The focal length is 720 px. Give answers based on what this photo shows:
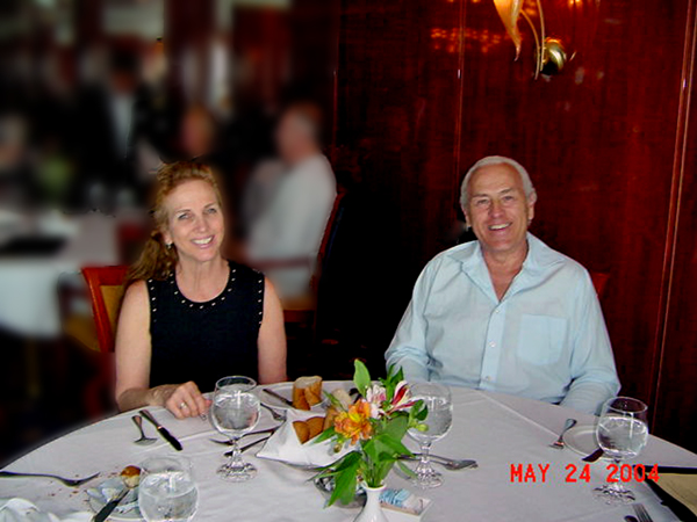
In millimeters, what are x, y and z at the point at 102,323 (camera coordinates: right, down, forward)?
(-708, 179, 2084)

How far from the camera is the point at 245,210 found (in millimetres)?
4020

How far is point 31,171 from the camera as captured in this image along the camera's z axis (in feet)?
11.0

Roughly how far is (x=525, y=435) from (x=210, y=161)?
3.17 meters

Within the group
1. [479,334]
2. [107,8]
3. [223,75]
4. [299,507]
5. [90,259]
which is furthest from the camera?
[223,75]

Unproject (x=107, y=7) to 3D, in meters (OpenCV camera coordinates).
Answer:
(-1.20, -1.26, 3.59)

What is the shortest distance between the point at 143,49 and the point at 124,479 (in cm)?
310

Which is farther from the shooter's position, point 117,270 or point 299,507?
point 117,270

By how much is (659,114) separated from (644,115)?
0.06 metres

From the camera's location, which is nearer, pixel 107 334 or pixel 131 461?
pixel 131 461

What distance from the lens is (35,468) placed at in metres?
1.21

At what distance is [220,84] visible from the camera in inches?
167

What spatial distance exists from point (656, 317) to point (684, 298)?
127 millimetres

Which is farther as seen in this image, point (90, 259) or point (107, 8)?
point (107, 8)

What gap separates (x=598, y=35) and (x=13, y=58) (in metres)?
2.52

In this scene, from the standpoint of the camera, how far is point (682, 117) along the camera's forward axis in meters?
2.44

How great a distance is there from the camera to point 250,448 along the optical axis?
1.31 m

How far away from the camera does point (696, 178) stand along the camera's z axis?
2402mm

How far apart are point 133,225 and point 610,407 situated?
101 inches

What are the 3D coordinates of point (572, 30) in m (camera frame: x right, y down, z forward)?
(0.86, -0.89, 2.79)

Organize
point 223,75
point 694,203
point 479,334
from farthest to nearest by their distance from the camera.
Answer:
point 223,75, point 694,203, point 479,334

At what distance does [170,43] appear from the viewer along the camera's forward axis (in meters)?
3.92

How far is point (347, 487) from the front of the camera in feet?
3.19
